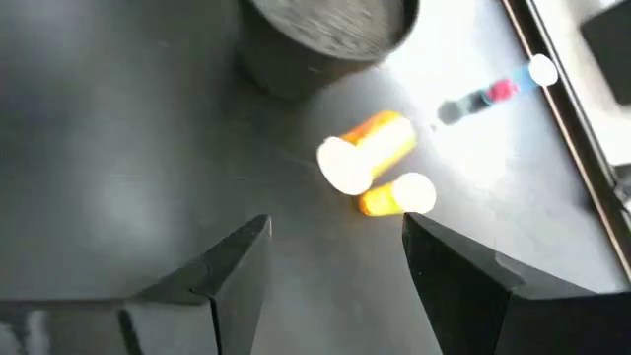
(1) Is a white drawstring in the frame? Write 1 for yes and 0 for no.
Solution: 0
